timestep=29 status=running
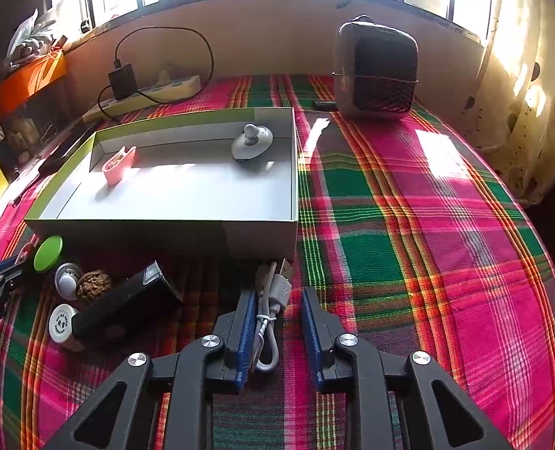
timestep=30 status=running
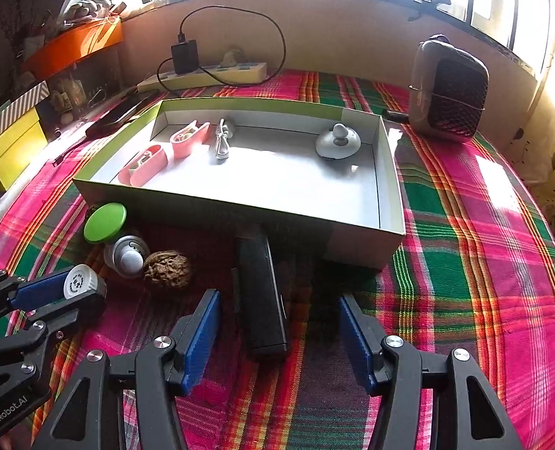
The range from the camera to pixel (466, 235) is 15.3 centimeters.
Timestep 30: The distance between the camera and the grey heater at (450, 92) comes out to 20.2 centimeters.
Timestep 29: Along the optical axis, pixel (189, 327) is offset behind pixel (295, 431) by 3.5 centimeters.
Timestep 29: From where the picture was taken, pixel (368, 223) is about 16.3 centimeters away.
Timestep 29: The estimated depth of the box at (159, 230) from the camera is 12.4 centimeters.
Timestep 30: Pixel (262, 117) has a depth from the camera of 23.0 centimeters.
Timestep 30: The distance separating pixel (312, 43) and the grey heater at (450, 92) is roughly 31.5 centimeters.
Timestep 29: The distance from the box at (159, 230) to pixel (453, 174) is 28.2 centimeters.
